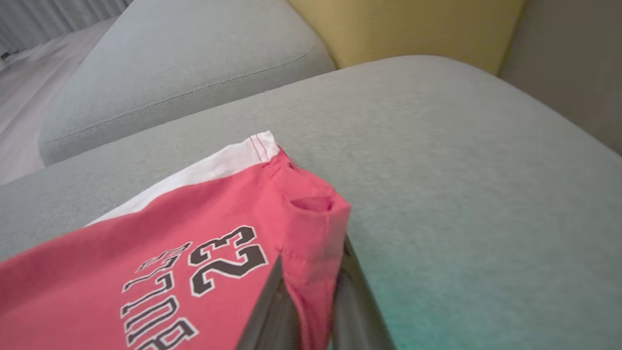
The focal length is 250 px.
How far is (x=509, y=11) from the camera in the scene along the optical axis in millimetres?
416

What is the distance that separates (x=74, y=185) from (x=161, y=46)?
1.257 ft

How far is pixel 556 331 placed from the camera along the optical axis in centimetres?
10.4

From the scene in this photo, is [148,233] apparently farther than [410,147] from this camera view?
No

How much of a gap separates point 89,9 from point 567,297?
12.762ft

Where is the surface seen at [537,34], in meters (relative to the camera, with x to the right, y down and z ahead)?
(0.387, -0.241, 0.431)

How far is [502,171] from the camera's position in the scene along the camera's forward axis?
0.17 metres

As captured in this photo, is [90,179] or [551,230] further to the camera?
[90,179]

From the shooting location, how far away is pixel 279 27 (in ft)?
1.72

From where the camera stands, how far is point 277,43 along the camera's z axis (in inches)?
18.60

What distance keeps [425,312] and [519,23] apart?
0.57m

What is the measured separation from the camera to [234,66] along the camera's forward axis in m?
0.44

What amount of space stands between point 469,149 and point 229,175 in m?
0.17

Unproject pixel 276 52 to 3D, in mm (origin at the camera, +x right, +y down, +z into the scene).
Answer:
(-60, -211, 458)

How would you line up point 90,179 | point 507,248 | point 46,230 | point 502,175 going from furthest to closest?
point 90,179, point 46,230, point 502,175, point 507,248

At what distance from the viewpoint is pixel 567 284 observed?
11.7 cm

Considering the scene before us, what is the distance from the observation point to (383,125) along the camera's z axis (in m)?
0.22

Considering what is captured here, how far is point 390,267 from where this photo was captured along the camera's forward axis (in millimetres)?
135

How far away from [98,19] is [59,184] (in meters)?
3.55

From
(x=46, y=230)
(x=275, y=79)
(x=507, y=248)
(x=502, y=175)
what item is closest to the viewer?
(x=507, y=248)

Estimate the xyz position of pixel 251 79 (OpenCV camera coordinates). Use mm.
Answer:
(-99, -159, 440)

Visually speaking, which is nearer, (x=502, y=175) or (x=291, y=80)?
(x=502, y=175)

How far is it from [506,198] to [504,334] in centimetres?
8.4
